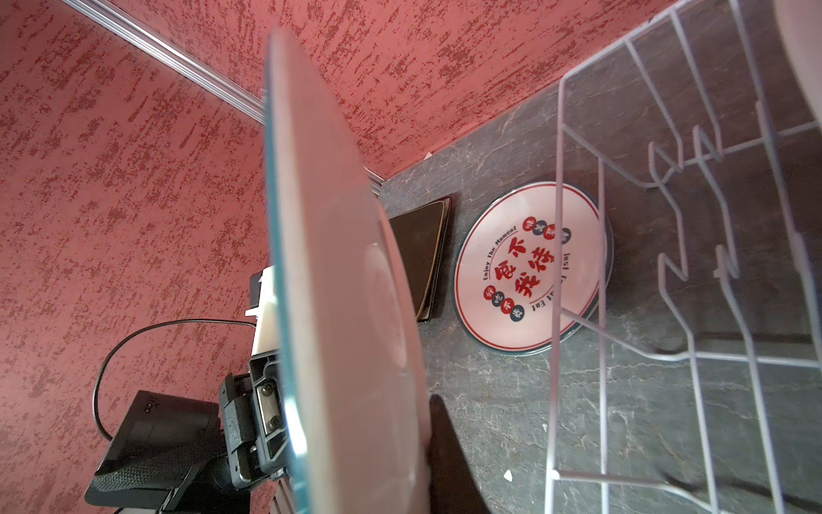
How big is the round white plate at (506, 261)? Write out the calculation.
Physical size ≈ 19.3 cm
Edges: (520, 354), (536, 183)
Size in pixels = √((536 - 520)² + (354 - 183)²) = 172 px
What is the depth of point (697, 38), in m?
0.288
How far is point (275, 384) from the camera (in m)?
0.191
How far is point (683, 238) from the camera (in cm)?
24.0
